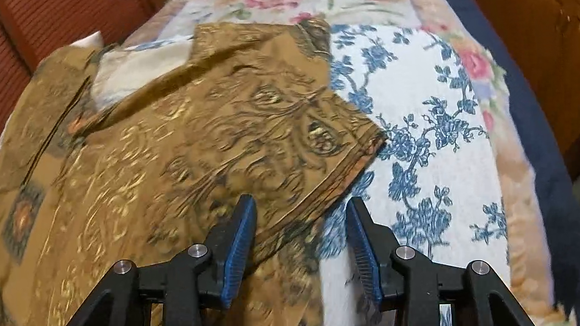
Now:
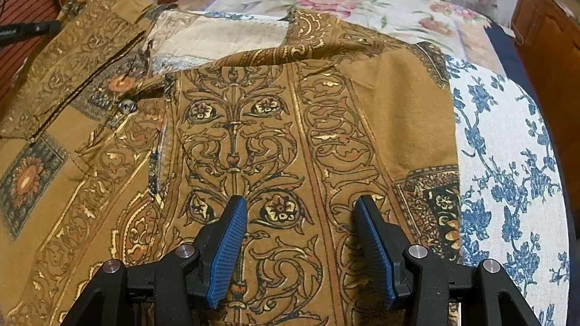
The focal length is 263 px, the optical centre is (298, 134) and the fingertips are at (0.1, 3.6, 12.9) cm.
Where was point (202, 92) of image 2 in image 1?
[128, 118]
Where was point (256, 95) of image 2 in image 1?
[166, 111]
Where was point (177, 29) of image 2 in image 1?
[115, 67]
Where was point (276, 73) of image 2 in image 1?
[182, 89]
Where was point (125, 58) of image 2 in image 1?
[79, 102]
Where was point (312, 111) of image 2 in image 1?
[212, 113]
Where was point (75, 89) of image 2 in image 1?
[46, 138]
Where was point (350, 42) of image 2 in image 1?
[238, 42]
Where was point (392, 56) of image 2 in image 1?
[273, 43]
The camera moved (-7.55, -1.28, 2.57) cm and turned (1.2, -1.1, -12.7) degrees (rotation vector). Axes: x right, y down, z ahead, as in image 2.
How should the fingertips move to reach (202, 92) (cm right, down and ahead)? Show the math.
Same point in image 1: (128, 118)
Lens distortion: too large to triangulate
Depth ≈ 18.1 cm
Right of the camera ≈ -7.0 cm
Down from the camera ≈ -3.1 cm
From the fingertips = (right, down, depth) − fingertips = (-7.0, -3.1, 18.1) − (0.1, 3.6, 12.9) = (-7.1, -6.7, 5.2) cm
Between the fingers? no
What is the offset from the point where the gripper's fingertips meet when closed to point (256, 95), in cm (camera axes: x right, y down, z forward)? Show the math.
Same point in image 1: (166, 111)
Lens distortion: too large to triangulate
Depth ≈ 17.9 cm
Right of the camera = (x − centre x) × depth ÷ focal length = (256 − 298) × 17.9 ÷ 263 = -2.9 cm
Down from the camera = (y − centre y) × depth ÷ focal length = (95 − 134) × 17.9 ÷ 263 = -2.7 cm
From the fingertips = (right, down, depth) − fingertips = (-2.9, -2.7, 17.9) − (0.1, 3.6, 12.9) = (-3.0, -6.3, 5.0) cm
Between the fingers? no
